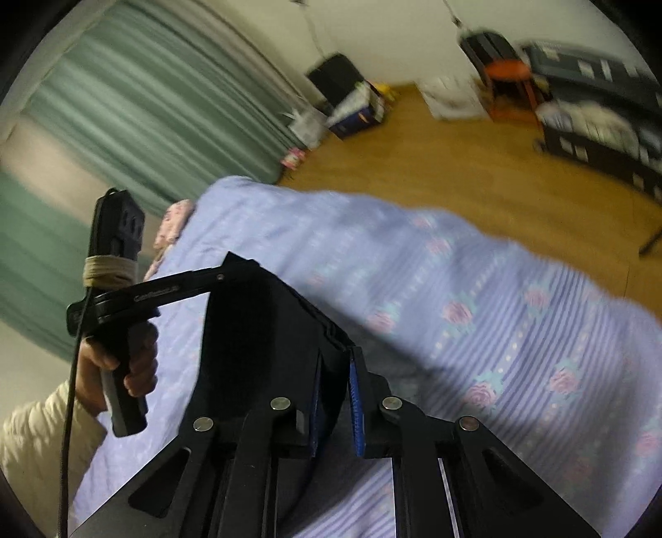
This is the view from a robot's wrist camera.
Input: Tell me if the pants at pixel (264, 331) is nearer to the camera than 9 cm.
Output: nope
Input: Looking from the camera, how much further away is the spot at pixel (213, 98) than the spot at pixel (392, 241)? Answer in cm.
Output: 110.2
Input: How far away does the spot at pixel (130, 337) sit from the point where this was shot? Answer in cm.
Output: 14.1
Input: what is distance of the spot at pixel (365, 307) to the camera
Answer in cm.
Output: 21.3
